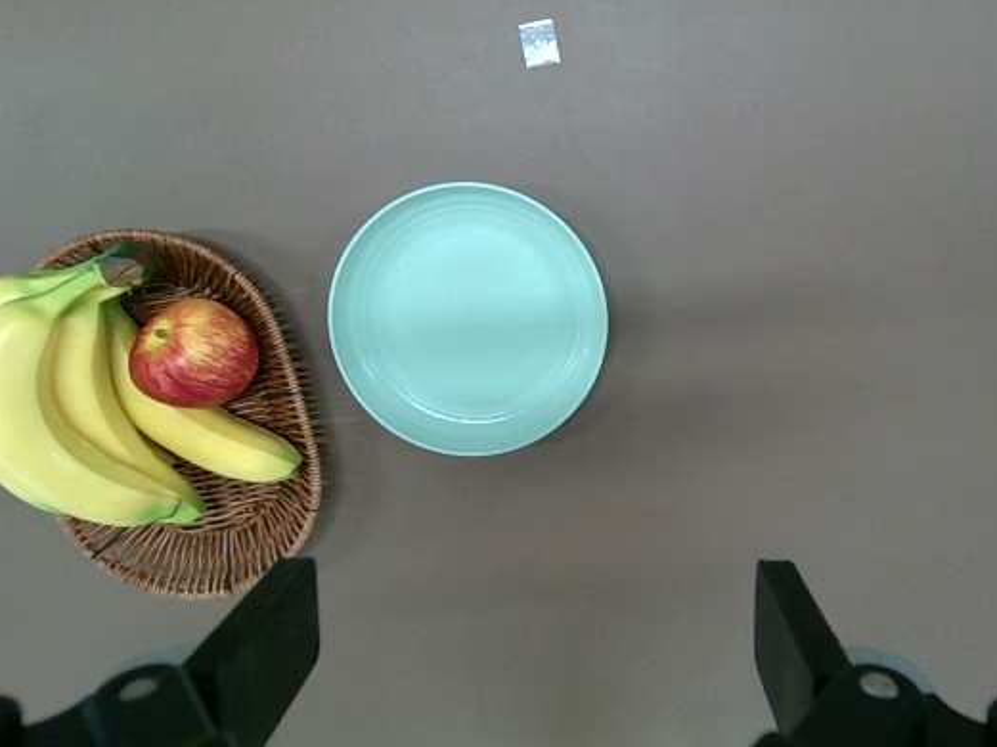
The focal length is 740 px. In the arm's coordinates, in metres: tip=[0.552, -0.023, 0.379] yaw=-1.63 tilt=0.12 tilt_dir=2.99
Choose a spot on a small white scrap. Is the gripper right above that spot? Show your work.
Small white scrap: at (538, 43)
Spot straight below the gripper: (577, 275)
Offset right in the image ≈ -0.024 m
Offset up in the image ≈ 0.161 m
Image right, in the arm's axes = (cos(yaw), sin(yaw)) = (cos(-1.63), sin(-1.63)) = (-0.059, -0.998)
Image up, in the arm's axes = (-sin(yaw), cos(yaw)) = (0.998, -0.059)
Move = offset right × image right + offset up × image up = -0.024 × (-0.059, -0.998) + 0.161 × (0.998, -0.059) = (0.162, 0.014) m
Target = tip + move = (0.552, -0.023) + (0.162, 0.014) = (0.714, -0.009) m
Distance to move = √(0.162² + 0.014²) = 0.163 m
Lined up (within 0.02 m)? 0.163 ≥ 0.02, so no
